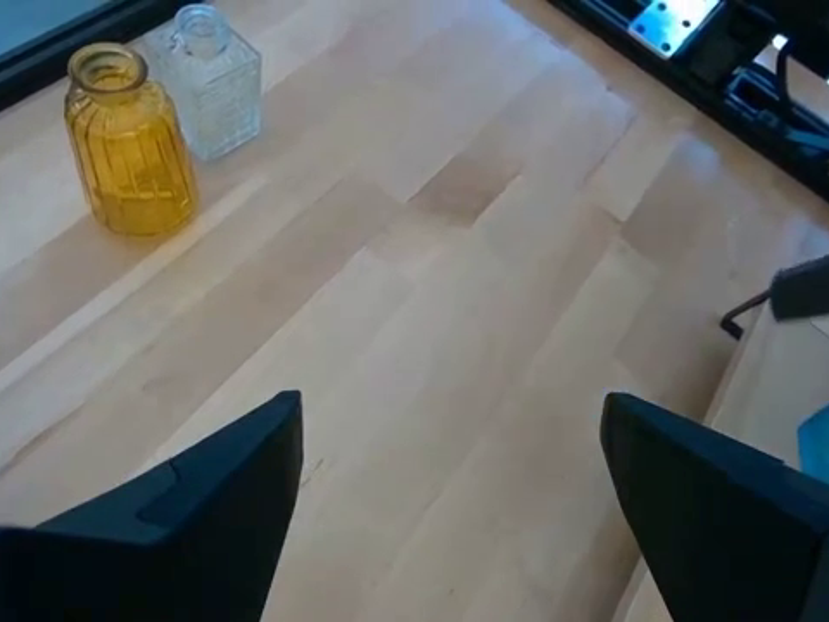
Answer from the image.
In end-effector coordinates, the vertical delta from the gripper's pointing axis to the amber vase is 2.2 inches up.
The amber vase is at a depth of 11.3 inches.
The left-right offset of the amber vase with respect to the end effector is 6.1 inches left.
